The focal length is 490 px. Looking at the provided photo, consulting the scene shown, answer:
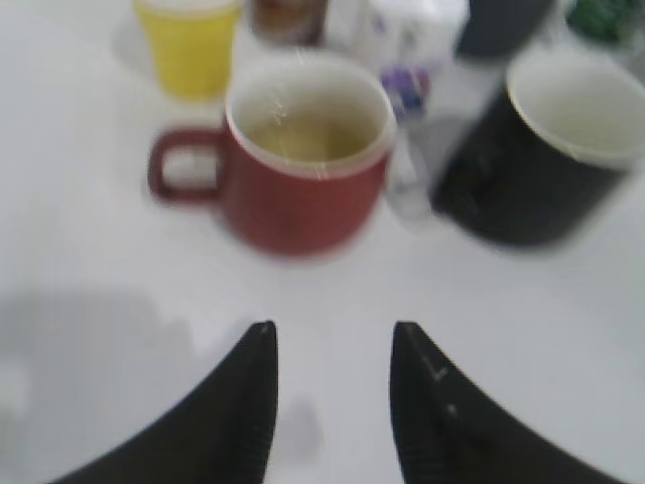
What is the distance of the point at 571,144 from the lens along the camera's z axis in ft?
0.958

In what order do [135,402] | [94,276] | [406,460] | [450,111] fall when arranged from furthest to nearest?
[450,111] → [94,276] → [135,402] → [406,460]

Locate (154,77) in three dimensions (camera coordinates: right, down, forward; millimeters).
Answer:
(-115, -101, 341)

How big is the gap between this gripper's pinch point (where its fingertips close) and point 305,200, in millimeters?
104

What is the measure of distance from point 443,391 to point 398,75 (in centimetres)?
23.9

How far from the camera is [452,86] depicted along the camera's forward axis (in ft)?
1.223

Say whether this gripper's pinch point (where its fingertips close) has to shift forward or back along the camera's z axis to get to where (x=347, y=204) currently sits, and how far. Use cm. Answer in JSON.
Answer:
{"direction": "forward", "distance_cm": 10.9}

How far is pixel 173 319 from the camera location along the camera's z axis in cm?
25.1

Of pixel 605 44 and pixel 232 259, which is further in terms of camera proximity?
pixel 605 44

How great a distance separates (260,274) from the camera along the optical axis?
270 millimetres

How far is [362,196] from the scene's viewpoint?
23.6 centimetres

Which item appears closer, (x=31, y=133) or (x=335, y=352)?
(x=335, y=352)

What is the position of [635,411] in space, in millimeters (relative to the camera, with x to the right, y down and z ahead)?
(160, 95, 255)

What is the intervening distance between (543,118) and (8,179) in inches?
12.14

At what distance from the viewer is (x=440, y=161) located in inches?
12.98

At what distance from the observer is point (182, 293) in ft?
0.848

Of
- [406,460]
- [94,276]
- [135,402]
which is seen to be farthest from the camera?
[94,276]

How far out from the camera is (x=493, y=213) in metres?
0.272

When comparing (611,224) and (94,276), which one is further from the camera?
(611,224)

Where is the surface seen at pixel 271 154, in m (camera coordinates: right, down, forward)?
(-0.028, -0.039, 0.271)

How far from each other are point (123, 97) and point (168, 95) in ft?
0.094

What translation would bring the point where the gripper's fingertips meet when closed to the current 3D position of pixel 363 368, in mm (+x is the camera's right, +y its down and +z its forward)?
(18, 36, 129)

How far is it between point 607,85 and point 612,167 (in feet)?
0.209

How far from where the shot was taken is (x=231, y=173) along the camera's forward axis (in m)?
0.229

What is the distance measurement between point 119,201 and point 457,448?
10.12 inches

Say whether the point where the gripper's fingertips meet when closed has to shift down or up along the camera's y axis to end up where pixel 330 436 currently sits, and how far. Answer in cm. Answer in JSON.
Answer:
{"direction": "down", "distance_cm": 6.2}

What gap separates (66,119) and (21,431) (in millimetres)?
184
